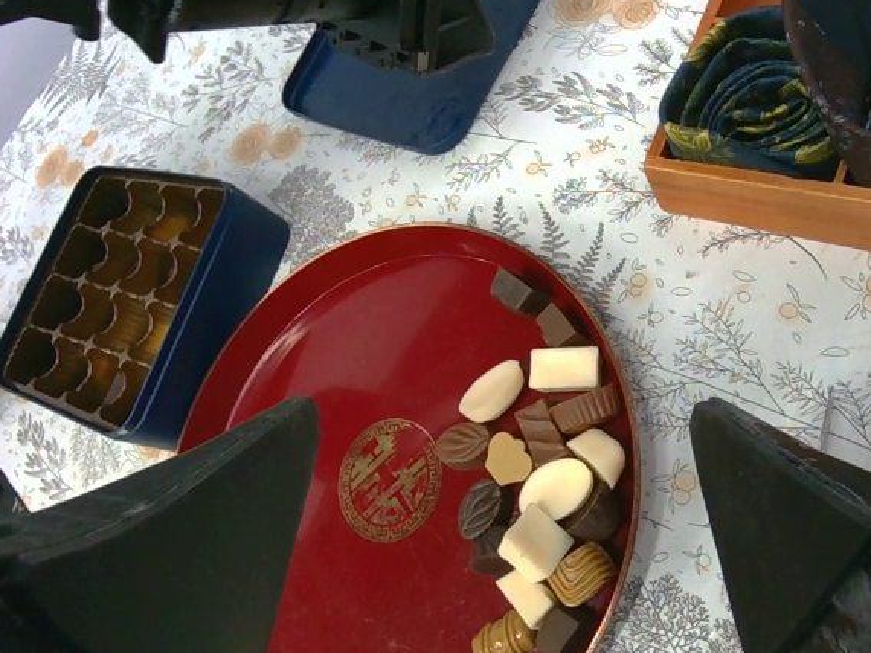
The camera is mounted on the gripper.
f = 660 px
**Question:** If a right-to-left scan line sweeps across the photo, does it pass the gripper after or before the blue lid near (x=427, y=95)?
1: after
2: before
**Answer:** 2

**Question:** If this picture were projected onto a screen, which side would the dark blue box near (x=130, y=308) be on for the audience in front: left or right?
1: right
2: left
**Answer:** 2

